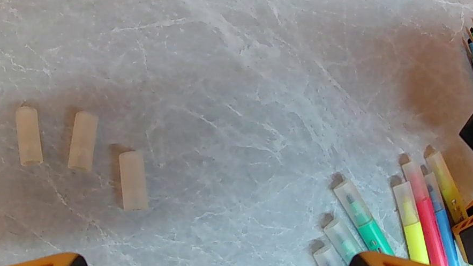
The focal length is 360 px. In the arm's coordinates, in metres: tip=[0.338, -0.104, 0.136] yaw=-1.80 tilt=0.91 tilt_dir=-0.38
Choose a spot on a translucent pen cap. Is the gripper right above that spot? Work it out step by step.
Translucent pen cap: pixel (402, 193)
Going straight down, the gripper lands at: (153, 250)
Offset right in the image ≈ 0.195 m
Offset up in the image ≈ 0.030 m
Image right, in the arm's axes = (cos(yaw), sin(yaw)) = (cos(-1.80), sin(-1.80)) = (-0.227, -0.974)
Image up, in the arm's axes = (-sin(yaw), cos(yaw)) = (0.974, -0.227)
Move = offset right × image right + offset up × image up = 0.195 × (-0.227, -0.974) + 0.030 × (0.974, -0.227) = (-0.015, -0.197) m
Goal = tip + move = (0.338, -0.104) + (-0.015, -0.197) = (0.323, -0.301) m
Length of the move = √((-0.015)² + (-0.197)²) = 0.198 m
Lined up (within 0.02 m)? 0.198 ≥ 0.02, so no
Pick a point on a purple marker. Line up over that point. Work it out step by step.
Purple marker: pixel (331, 265)
Going straight down, the gripper lands at: (153, 250)
Offset right in the image ≈ 0.118 m
Offset up in the image ≈ -0.018 m
Image right, in the arm's axes = (cos(yaw), sin(yaw)) = (cos(-1.80), sin(-1.80)) = (-0.227, -0.974)
Image up, in the arm's axes = (-sin(yaw), cos(yaw)) = (0.974, -0.227)
Move = offset right × image right + offset up × image up = 0.118 × (-0.227, -0.974) + (-0.018) × (0.974, -0.227) = (-0.044, -0.111) m
Goal = tip + move = (0.338, -0.104) + (-0.044, -0.111) = (0.294, -0.215) m
Length of the move = √((-0.044)² + (-0.111)²) = 0.119 m
Already lined up (within 0.02 m)? 0.119 ≥ 0.02, so no
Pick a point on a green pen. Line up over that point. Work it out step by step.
Green pen: pixel (345, 191)
Going straight down, the gripper lands at: (153, 250)
Offset right in the image ≈ 0.133 m
Offset up in the image ≈ 0.035 m
Image right, in the arm's axes = (cos(yaw), sin(yaw)) = (cos(-1.80), sin(-1.80)) = (-0.227, -0.974)
Image up, in the arm's axes = (-sin(yaw), cos(yaw)) = (0.974, -0.227)
Move = offset right × image right + offset up × image up = 0.133 × (-0.227, -0.974) + 0.035 × (0.974, -0.227) = (0.004, -0.137) m
Goal = tip + move = (0.338, -0.104) + (0.004, -0.137) = (0.342, -0.241) m
Length of the move = √(0.004² + (-0.137)²) = 0.137 m
Already lined up (within 0.02 m)? 0.137 ≥ 0.02, so no
